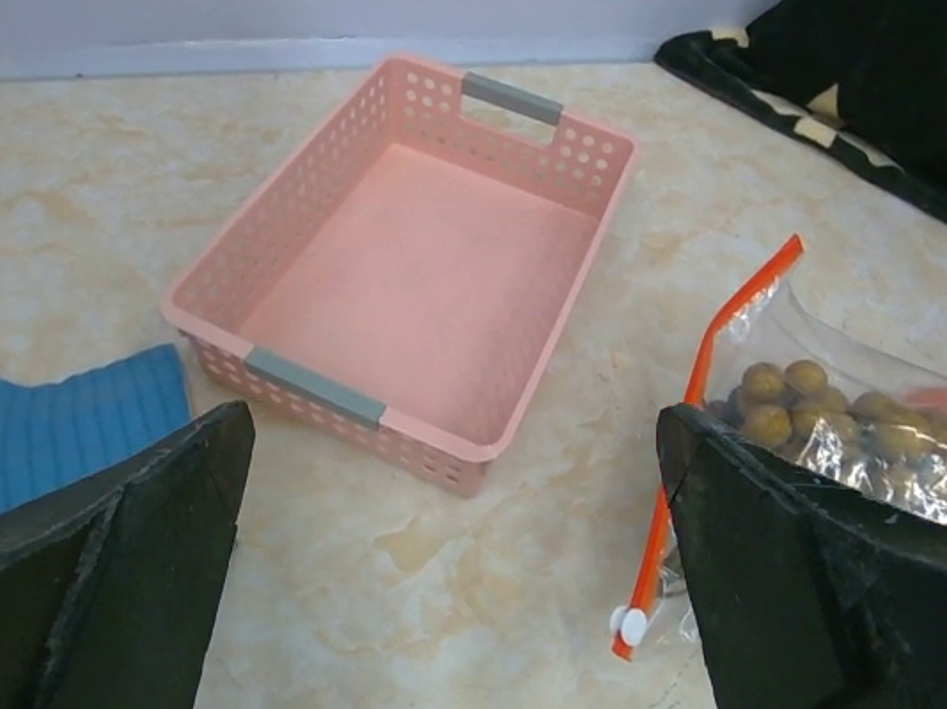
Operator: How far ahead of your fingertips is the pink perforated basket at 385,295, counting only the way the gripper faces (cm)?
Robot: 26.1 centimetres
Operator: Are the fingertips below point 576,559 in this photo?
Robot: no
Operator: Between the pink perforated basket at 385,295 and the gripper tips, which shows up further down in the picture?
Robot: the gripper tips
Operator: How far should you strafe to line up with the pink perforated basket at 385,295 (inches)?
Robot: 2.0 inches to the left
